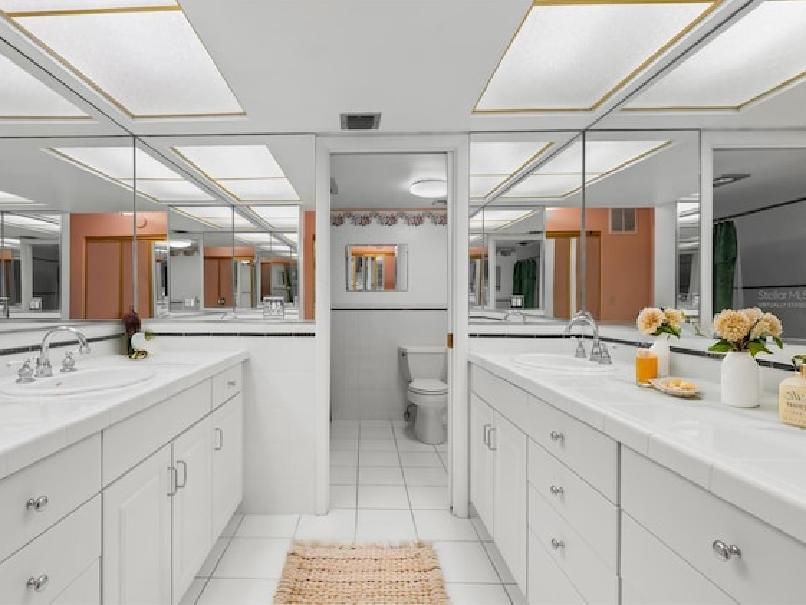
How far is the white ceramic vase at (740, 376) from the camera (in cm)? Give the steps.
Opposite edges: (740, 352), (740, 407)
Actual size ≈ 15.2 cm
Size in the image = 407 - 352 = 55 px
Focal length ≈ 420 px
Depth = focal length × actual size / size in the image = 420 × 15.2 / 55 = 116.1 cm
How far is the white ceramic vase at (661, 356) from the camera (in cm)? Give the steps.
Opposite edges: (655, 336), (668, 375)
Actual size ≈ 14.8 cm
Size in the image = √((668 - 655)² + (375 - 336)²) = 41 px
Depth = focal length × actual size / size in the image = 420 × 14.8 / 41 = 151.6 cm
